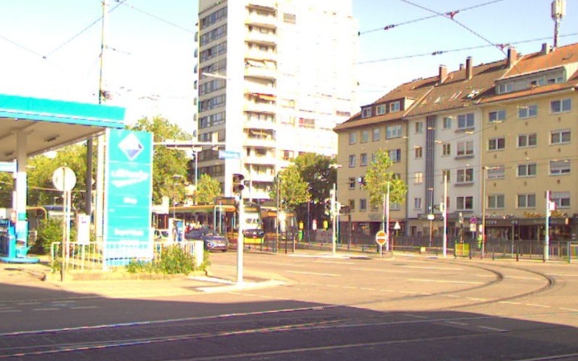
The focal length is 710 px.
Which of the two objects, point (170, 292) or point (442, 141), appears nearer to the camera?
point (170, 292)

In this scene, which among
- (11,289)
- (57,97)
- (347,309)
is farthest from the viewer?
(57,97)

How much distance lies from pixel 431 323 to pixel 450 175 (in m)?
69.4

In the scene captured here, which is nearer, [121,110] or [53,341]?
[53,341]

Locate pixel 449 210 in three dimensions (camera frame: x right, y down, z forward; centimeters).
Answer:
(1650, 312, 7576)

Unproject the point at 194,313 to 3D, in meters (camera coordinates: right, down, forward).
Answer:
(-1.45, 1.94, 10.60)

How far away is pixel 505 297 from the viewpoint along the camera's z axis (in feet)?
47.3

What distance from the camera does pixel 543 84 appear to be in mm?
68237

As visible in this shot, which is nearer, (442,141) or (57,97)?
(57,97)

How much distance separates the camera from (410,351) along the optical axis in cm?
786

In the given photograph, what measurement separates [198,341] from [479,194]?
228ft

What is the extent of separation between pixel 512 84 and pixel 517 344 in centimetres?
6760

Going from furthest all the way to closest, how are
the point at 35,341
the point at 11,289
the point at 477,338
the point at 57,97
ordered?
the point at 57,97 → the point at 11,289 → the point at 477,338 → the point at 35,341

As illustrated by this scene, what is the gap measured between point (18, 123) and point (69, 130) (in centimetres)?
244

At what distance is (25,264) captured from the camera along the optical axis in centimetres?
2080

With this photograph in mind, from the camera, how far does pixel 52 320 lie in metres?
9.56

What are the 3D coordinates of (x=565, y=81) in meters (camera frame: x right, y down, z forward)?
(24.47, -8.35, 66.74)

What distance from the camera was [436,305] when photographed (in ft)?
41.3

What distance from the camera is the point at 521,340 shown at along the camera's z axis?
8.88 meters

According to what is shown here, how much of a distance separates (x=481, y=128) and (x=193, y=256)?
5894 centimetres

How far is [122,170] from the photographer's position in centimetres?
1953

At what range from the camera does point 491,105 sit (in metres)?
74.0

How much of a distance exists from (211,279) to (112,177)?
3.93m
